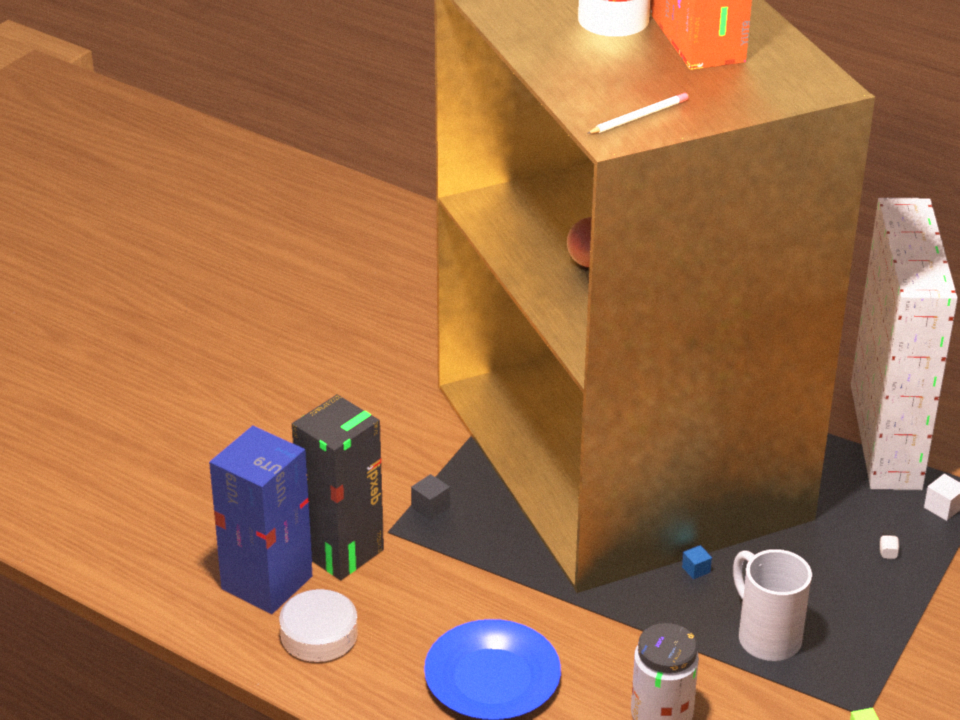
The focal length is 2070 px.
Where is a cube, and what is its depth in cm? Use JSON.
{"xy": [430, 497], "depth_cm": 242.7}
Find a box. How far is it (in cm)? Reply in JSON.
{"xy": [902, 342], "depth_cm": 235.5}
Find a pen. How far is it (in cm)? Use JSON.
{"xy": [639, 113], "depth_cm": 205.5}
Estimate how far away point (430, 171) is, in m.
4.26
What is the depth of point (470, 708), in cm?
219.5
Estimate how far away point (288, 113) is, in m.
4.43
